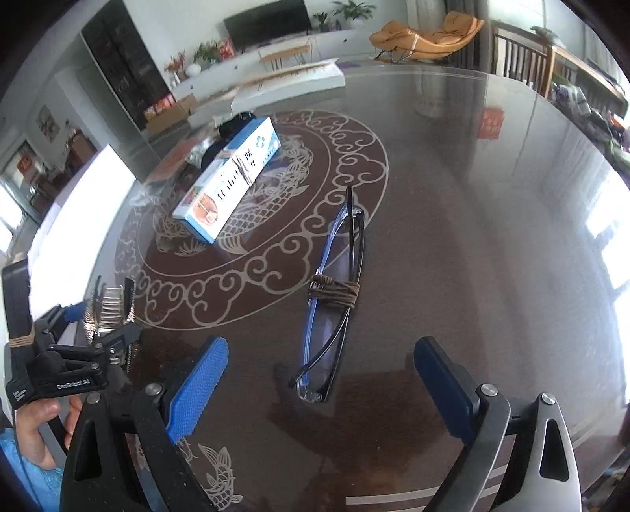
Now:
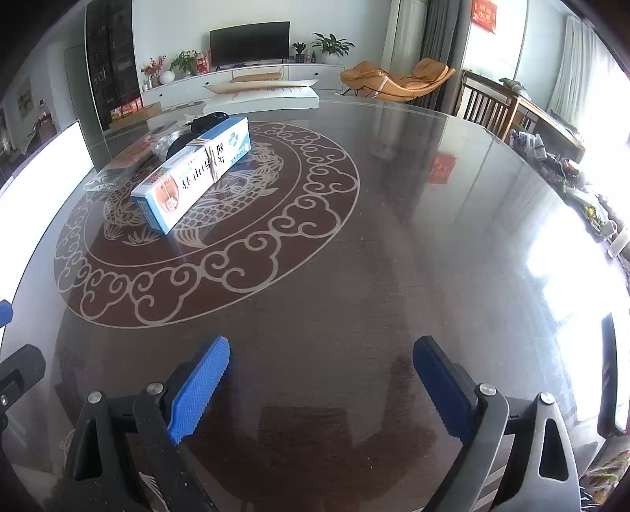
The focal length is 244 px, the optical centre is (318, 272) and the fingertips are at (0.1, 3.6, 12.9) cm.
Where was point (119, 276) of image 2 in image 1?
[175, 285]
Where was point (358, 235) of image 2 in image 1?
[386, 228]
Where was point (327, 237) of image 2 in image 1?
[355, 234]
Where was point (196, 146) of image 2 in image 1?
[224, 158]
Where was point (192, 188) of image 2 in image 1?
[228, 198]
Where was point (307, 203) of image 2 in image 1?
[336, 199]
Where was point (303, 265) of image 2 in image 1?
[333, 264]
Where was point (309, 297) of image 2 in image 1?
[338, 296]
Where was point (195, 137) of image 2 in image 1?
[223, 147]
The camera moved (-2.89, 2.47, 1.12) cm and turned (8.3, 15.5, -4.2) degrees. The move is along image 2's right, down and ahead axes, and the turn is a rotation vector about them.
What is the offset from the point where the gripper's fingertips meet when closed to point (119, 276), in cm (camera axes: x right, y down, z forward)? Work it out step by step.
Match in image 1: (175, 285)
Lens distortion: too large to triangulate
Estimated depth ≈ 15.3 cm
Right of the camera ≈ -16.6 cm
Down from the camera ≈ 0.4 cm
Offset = (right, down, depth) − fingertips = (-16.6, 0.4, 15.3) − (0.1, 3.6, 12.9) = (-16.7, -3.2, 2.4) cm
Between the fingers? no
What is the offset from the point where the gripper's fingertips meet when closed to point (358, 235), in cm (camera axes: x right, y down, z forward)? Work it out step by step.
Match in image 1: (386, 228)
Lens distortion: small
Corrected for the turn = (386, 228) rotated by (-8.3, -15.5, 4.2) degrees = (319, 267)
Parallax in x = 319 − 358 = -39 px
Pixels from centre = 319 − 318 = 1 px
Depth = (focal length × move right − pixels from centre × move ahead) ÷ parallax = (244 × (-2.89) − 1 × 1.12) ÷ (-39) = (-705.16 − 1.12) ÷ (-39) = -706.28 ÷ (-39) = 18.1 cm
Right of the camera = (x − centre x) × depth ÷ focal length = (358 − 318) × 18.1 ÷ 244 = 3.0 cm
Down from the camera = (y − centre y) × depth ÷ focal length = (235 − 272) × 18.1 ÷ 244 = -2.7 cm
Offset = (right, down, depth) − fingertips = (3.0, -2.7, 18.1) − (0.1, 3.6, 12.9) = (2.9, -6.3, 5.2) cm
Between the fingers? no
